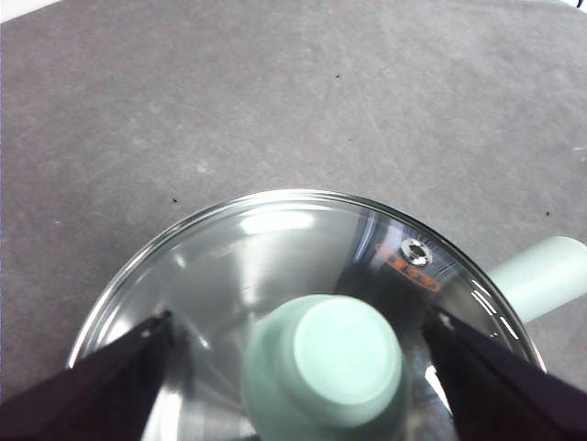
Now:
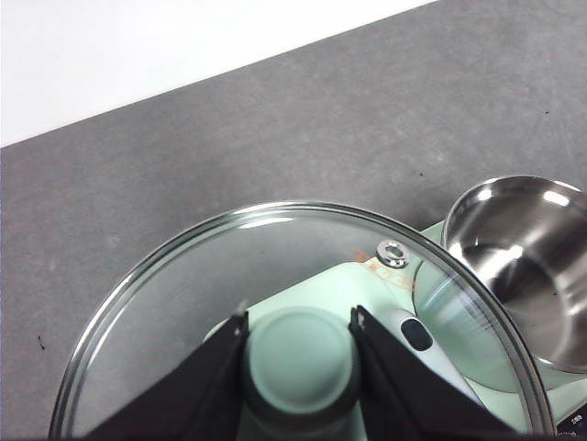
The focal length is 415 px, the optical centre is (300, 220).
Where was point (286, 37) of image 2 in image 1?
out of view
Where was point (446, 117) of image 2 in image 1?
[205, 105]
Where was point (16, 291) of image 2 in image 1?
out of view
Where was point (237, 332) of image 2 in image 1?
on the gripper
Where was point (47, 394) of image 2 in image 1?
out of view
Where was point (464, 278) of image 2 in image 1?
moved
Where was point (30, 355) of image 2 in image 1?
out of view
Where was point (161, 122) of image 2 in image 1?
out of view
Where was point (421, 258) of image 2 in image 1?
moved
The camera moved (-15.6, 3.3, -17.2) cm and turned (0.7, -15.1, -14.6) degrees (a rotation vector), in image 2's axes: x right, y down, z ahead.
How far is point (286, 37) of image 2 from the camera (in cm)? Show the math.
Match in image 1: out of view, so can't triangulate
Estimated depth: about 62.2 cm
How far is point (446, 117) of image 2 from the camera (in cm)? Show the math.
Match in image 1: (205, 105)
Lens distortion: small
With the camera's turn undone = (205, 105) rotated by (-0.7, 15.1, 14.6) degrees = (346, 106)
Shift in x = 346 - 446 = -100 px
Pixels from centre = 346 - 300 = 46 px
Depth = (focal length * move right - pixels from centre * move ahead) / shift = (415 * (-15.6) - 46 * (-17.2)) / (-100) = (-6474 - (-791.2)) / (-100) = -5682.8 / (-100) = 56.8 cm
